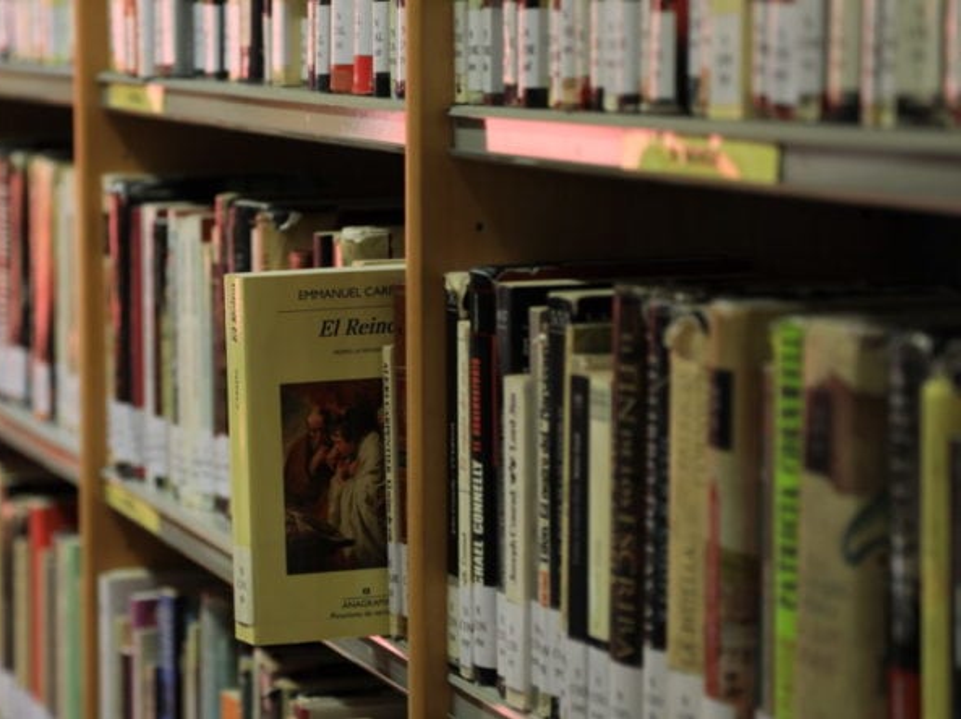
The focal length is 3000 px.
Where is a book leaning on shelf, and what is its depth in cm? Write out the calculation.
Location: (303, 467)
Endpoints: (310, 272), (310, 638)
Span in pixels = 638 − 272 = 366 px
True span ≈ 21.7 cm
Distance from the camera = focal length × true span / span in pixels = 3000 × 21.7 / 366 = 177.9 cm
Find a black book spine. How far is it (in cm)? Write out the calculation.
Location: (483, 472)
Endpoints: (477, 271), (486, 682)
Span in pixels = √((486 − 477)² + (682 − 271)²) = 411 px
True span ≈ 23.0 cm
Distance from the camera = focal length × true span / span in pixels = 3000 × 23.0 / 411 = 167.9 cm
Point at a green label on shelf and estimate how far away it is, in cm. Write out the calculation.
Location: (702, 156)
Endpoints: (624, 148), (780, 165)
Span in pixels = √((780 − 624)² + (165 − 148)²) = 157 px
True span ≈ 7.7 cm
Distance from the camera = focal length × true span / span in pixels = 3000 × 7.7 / 157 = 147.1 cm
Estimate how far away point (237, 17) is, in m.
1.979
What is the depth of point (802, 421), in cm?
144.5
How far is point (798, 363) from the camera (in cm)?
144.7
